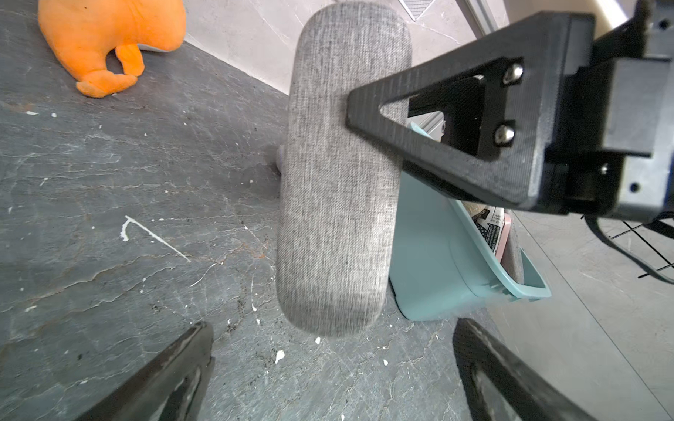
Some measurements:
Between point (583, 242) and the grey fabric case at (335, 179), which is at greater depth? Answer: Of the pair point (583, 242) and the grey fabric case at (335, 179), the one farther out is point (583, 242).
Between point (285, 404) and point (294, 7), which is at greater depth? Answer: Of the pair point (285, 404) and point (294, 7), the one farther out is point (294, 7).
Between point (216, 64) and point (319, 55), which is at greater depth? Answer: Of the pair point (216, 64) and point (319, 55), the one farther out is point (216, 64).
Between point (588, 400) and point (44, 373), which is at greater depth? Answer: Of the pair point (588, 400) and point (44, 373), the one farther out is point (588, 400).
